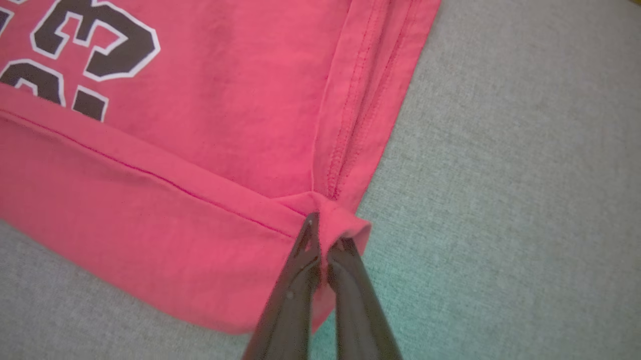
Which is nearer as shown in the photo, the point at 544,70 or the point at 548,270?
the point at 548,270

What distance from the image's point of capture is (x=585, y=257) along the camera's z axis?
13.5 cm

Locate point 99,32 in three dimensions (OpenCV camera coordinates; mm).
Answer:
(-120, -91, 127)

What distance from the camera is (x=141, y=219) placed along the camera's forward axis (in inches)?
4.57

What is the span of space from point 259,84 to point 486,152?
0.13 m

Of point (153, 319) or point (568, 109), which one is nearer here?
point (153, 319)

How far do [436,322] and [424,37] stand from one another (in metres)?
0.16

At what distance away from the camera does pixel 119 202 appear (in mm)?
117

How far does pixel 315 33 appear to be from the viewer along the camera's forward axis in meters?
0.13

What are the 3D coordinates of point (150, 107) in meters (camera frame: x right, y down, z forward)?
(-0.086, -0.047, 0.123)

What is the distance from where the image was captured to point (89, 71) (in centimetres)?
12.4

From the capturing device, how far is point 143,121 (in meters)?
0.12

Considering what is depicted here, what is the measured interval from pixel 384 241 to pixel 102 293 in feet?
0.47

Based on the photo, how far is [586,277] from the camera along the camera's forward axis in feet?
0.44

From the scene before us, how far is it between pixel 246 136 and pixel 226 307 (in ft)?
0.28

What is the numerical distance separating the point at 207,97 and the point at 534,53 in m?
0.21

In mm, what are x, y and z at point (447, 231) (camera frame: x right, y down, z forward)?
(67, 17, 130)

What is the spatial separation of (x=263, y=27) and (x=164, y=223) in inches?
4.59

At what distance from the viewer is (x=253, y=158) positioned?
126 millimetres

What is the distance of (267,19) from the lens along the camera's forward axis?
135 mm
